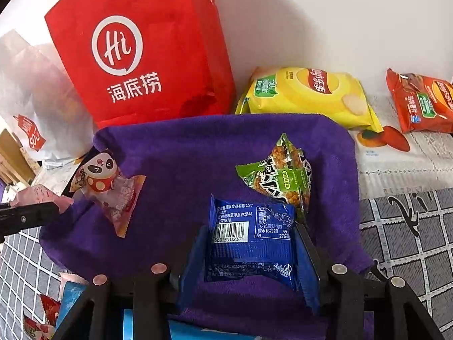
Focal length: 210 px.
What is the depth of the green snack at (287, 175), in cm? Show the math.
Physical size ≈ 4.4 cm
Edge pixels: (268, 196), (305, 157)
Size in the image = sqrt((305 - 268)^2 + (196 - 157)^2) = 54 px
Depth = focal length * physical size / size in the image = 210 * 4.4 / 54 = 17.1 cm
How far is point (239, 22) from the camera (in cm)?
24.3
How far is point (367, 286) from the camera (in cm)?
6.7
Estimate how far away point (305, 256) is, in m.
0.09
